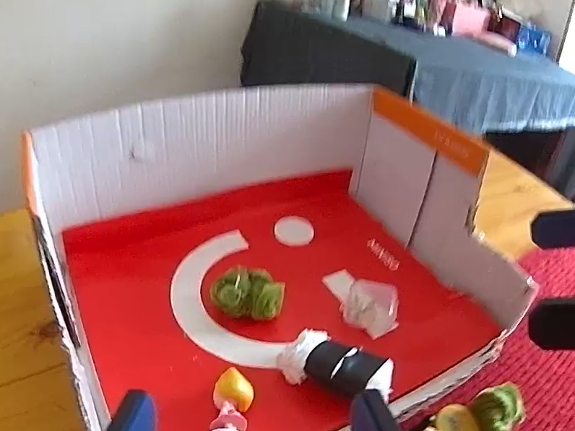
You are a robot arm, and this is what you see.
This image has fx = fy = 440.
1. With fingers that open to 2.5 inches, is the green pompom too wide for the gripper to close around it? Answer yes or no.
no
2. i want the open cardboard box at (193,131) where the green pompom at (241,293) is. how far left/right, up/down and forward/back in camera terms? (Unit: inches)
1.4 inches to the right; 4.6 inches down; 1.1 inches back
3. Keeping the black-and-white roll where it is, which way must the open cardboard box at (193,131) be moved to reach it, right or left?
right
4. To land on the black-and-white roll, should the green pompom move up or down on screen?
down
